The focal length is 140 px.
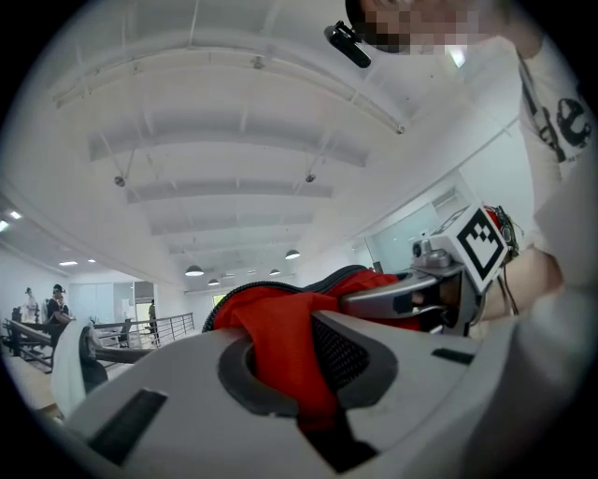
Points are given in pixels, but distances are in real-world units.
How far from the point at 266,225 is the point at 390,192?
3.779 metres

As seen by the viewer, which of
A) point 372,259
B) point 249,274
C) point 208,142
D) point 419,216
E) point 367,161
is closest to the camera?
point 208,142

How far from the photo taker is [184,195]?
8.707ft

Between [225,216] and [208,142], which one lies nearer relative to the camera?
[208,142]

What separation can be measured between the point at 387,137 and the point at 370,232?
127.77 inches

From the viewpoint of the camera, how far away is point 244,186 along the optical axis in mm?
3269

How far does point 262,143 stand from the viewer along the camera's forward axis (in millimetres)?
2088

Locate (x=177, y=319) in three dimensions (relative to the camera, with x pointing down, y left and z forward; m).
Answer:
(3.357, 5.032, 4.284)

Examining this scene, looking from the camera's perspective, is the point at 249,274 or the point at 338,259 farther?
the point at 249,274

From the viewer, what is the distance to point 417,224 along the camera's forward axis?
370.0 centimetres

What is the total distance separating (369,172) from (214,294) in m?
8.339

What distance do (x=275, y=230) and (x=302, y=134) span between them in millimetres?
3552

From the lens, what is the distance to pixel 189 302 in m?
5.764

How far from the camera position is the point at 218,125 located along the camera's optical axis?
1689 mm

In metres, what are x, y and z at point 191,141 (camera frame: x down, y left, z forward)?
(-1.492, 1.664, 1.591)

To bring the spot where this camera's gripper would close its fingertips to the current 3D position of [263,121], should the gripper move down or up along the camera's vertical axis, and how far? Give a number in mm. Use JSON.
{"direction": "up", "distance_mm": 1964}

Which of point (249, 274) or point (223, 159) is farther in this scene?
point (249, 274)

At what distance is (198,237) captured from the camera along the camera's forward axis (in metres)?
4.252

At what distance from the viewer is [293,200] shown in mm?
4284

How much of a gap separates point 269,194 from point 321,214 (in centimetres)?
225.5

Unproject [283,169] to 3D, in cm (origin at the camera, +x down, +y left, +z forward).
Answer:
(-162.0, 37.1, 310.5)

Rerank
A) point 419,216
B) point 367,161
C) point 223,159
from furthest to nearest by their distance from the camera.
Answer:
point 419,216
point 367,161
point 223,159

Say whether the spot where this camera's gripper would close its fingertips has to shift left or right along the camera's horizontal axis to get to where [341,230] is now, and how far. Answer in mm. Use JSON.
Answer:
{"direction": "right", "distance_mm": 1311}

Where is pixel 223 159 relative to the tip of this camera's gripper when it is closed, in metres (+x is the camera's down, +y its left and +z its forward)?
(-1.633, 1.513, 2.287)

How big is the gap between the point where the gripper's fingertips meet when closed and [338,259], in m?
4.801

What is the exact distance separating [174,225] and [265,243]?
133.55 inches

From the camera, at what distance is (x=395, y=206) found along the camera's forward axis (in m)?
2.664
